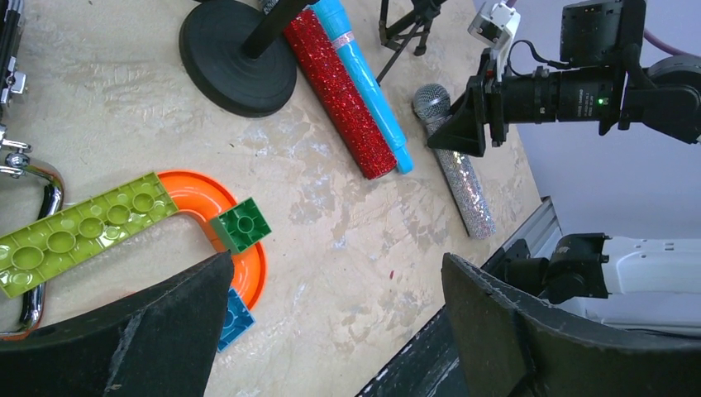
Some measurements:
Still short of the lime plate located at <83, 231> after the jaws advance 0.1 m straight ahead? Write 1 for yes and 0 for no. 0
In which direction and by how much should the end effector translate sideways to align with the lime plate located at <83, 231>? left by 0.156 m
